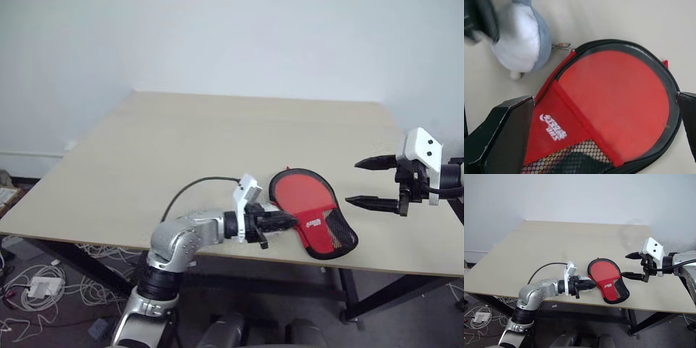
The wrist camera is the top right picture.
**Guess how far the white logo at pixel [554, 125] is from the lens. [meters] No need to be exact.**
The white logo at pixel [554, 125] sits about 0.25 m away.

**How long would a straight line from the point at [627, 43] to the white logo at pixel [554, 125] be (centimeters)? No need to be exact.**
About 17 cm.

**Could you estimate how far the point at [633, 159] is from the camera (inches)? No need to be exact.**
Approximately 10 in.

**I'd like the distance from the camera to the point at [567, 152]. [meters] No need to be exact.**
That's 0.25 m.

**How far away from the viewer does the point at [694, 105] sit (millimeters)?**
I'd say 87 mm.

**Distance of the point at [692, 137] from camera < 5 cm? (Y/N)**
N

